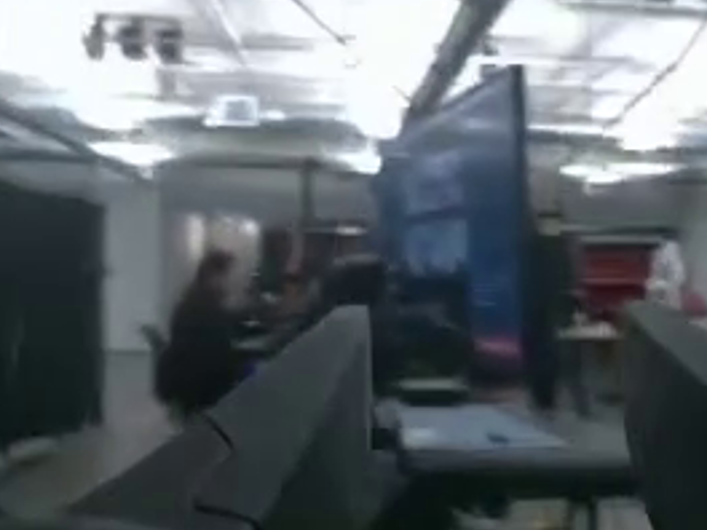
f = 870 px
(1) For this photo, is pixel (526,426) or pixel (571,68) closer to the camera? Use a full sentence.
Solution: Comparing pixel (526,426) and pixel (571,68), the smaller distance from the camera belongs to pixel (526,426).
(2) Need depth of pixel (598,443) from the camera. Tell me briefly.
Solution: The distance from the camera to pixel (598,443) is 1.36 m.
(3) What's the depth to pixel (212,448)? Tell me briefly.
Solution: The camera depth at pixel (212,448) is 0.07 m.
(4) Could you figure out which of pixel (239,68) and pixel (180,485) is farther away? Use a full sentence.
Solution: Of pixel (239,68) and pixel (180,485), the more distant from the viewpoint is pixel (239,68).
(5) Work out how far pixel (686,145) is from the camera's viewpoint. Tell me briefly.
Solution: The camera is separated from pixel (686,145) by 5.09 m.
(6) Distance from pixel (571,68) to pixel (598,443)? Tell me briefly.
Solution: Between pixel (598,443) and pixel (571,68), the distance is 3.98 m.
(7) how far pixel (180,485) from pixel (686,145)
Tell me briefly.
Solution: distance from pixel (180,485) to pixel (686,145) is roughly 5.47 m
